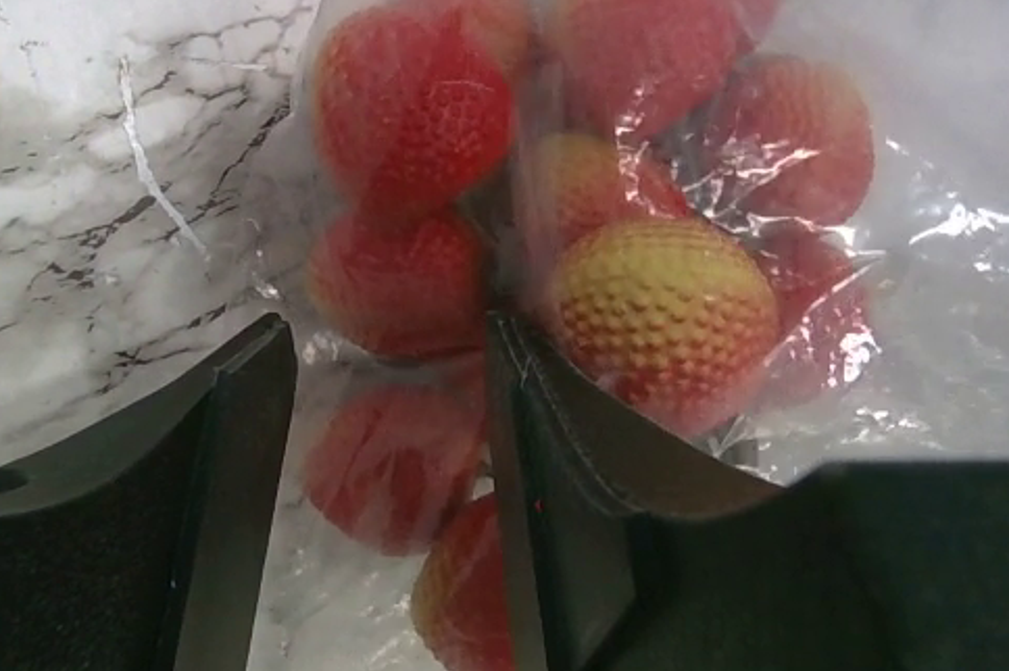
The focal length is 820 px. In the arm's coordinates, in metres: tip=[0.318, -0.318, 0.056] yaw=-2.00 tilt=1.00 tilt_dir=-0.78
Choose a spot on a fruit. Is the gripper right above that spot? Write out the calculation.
Fruit: at (661, 309)
Going straight down, the gripper lands at: (378, 327)
Offset right in the image ≈ 0.025 m
Offset up in the image ≈ 0.005 m
Image right, in the arm's axes = (cos(yaw), sin(yaw)) = (cos(-2.00), sin(-2.00)) = (-0.416, -0.909)
Image up, in the arm's axes = (-sin(yaw), cos(yaw)) = (0.909, -0.416)
Move = offset right × image right + offset up × image up = 0.025 × (-0.416, -0.909) + 0.005 × (0.909, -0.416) = (-0.006, -0.025) m
Goal = tip + move = (0.318, -0.318) + (-0.006, -0.025) = (0.312, -0.343) m
Length of the move = √((-0.006)² + (-0.025)²) = 0.026 m
Lined up (within 0.02 m)? 0.026 ≥ 0.02, so no
